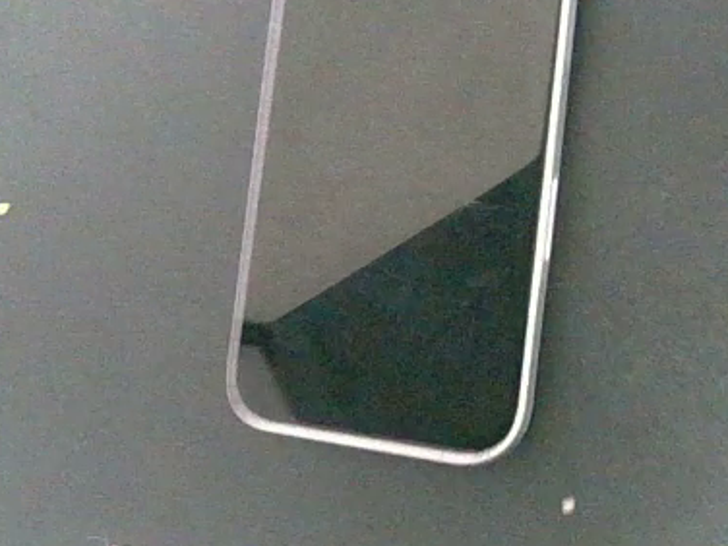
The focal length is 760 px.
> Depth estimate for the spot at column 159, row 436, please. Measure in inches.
About 7.6 inches.
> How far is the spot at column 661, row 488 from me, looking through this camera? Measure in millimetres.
About 139 millimetres.
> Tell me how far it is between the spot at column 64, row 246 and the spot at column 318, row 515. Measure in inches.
About 4.3 inches.
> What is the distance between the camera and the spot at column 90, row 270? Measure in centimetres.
About 21.2 centimetres.
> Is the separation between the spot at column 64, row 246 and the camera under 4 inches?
No.
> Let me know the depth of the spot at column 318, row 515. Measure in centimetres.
About 16.9 centimetres.
